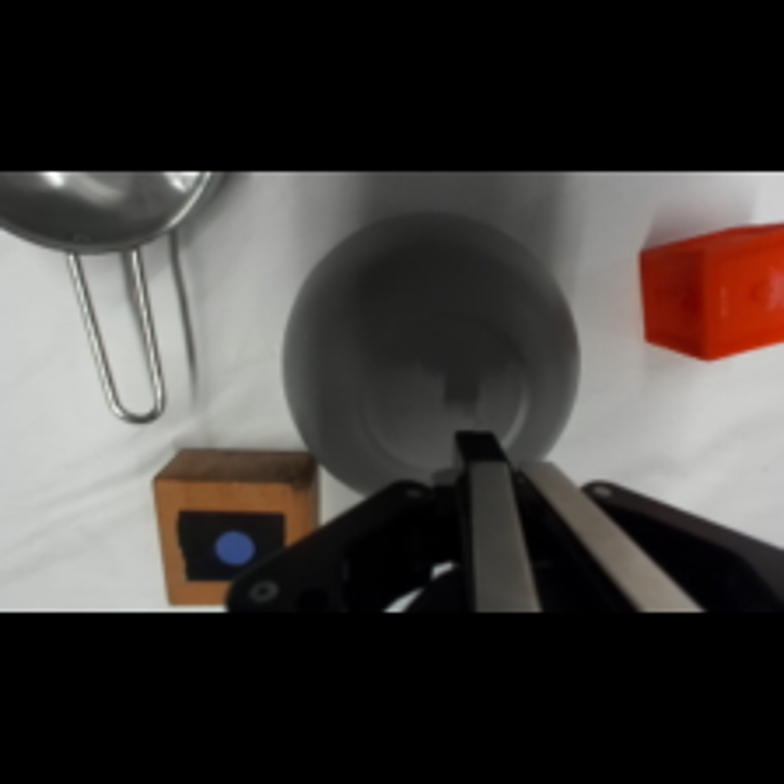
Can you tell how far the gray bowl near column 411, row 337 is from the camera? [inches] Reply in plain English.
Somewhere near 7.9 inches.

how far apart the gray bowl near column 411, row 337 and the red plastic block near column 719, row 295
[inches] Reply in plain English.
About 6.2 inches, straight-line.

